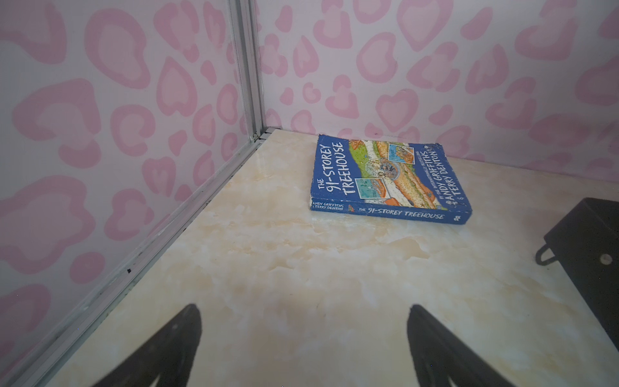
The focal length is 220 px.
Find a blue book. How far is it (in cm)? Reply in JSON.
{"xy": [385, 179], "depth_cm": 30.0}
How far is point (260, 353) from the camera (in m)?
0.175
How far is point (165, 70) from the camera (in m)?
0.293
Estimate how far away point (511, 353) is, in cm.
17.5
